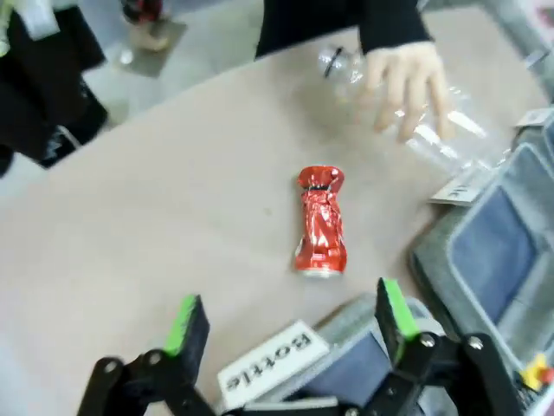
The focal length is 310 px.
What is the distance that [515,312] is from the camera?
0.38 metres

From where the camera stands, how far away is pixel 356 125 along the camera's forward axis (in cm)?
41.3

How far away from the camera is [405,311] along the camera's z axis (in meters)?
0.12

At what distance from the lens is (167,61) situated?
1364 mm

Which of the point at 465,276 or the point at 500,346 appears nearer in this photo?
the point at 500,346

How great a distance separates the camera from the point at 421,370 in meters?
0.08

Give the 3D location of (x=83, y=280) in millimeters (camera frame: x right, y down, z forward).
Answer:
(-218, 76, 301)

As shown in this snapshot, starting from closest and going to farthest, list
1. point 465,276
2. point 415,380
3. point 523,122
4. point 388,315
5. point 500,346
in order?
point 415,380, point 388,315, point 500,346, point 465,276, point 523,122

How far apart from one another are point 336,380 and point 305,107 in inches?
13.63

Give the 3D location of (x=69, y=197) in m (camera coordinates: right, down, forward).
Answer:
(-0.248, -0.019, 0.317)

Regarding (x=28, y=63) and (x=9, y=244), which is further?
(x=28, y=63)

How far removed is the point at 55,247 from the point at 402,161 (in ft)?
1.52

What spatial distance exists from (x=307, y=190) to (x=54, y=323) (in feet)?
1.09

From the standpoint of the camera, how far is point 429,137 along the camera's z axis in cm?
43.3

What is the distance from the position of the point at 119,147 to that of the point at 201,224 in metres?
0.14

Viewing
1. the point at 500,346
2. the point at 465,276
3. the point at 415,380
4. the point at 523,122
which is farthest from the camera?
the point at 523,122

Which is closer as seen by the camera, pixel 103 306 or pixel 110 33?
pixel 103 306

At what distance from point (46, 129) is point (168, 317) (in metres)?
0.60

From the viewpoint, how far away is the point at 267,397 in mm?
245

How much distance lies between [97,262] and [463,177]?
50.5cm

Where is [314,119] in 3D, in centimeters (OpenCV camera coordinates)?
(4.9, -12.4, 40.2)

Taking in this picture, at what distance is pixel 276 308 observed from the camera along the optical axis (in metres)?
0.34

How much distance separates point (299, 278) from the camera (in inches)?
13.84
